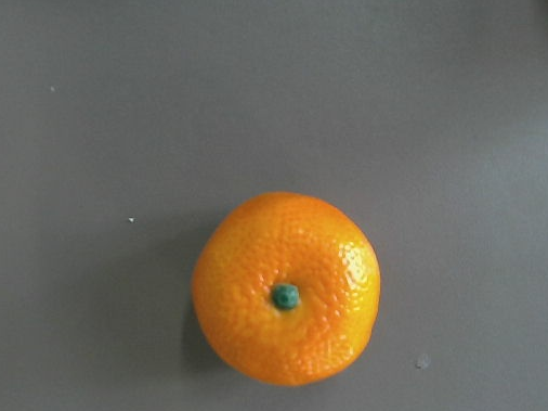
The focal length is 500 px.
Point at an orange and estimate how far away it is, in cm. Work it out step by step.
Location: (287, 273)
Opposite edges: (246, 373), (330, 205)
Apparent size = √((330 − 246)² + (373 − 205)²) = 188 px
Actual size ≈ 6.5 cm
Depth = focal length × actual size ÷ apparent size = 500 × 6.5 ÷ 188 = 17.3 cm
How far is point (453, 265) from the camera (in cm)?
21.8
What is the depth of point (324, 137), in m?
0.220
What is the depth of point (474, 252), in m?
0.218
